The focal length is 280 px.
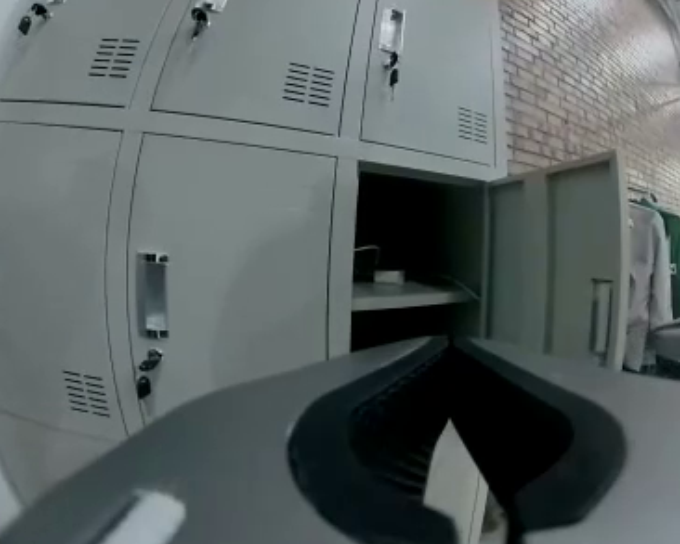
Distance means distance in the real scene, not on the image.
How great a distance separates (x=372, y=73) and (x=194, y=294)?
37.9 centimetres

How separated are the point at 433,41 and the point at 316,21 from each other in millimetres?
199

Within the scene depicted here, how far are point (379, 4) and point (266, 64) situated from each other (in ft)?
0.719

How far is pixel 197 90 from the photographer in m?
0.309

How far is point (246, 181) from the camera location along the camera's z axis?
33.9cm

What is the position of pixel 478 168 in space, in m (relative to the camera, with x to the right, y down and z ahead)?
(0.220, -0.166, 0.393)

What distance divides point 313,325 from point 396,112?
1.053 feet

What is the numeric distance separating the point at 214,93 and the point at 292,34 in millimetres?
137

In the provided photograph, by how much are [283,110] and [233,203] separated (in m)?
0.133

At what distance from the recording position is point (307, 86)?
1.090ft

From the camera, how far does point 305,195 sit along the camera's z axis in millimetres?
355

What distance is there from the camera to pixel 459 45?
1.170 feet

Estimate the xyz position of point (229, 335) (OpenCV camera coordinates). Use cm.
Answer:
(-13.8, 8.0, 36.4)

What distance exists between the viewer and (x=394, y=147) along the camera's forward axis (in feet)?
1.199

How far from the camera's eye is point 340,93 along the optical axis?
34.1 cm

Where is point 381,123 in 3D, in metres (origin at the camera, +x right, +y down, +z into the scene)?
(0.051, -0.209, 0.358)

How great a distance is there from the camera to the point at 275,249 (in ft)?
1.176

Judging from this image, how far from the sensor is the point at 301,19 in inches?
12.35
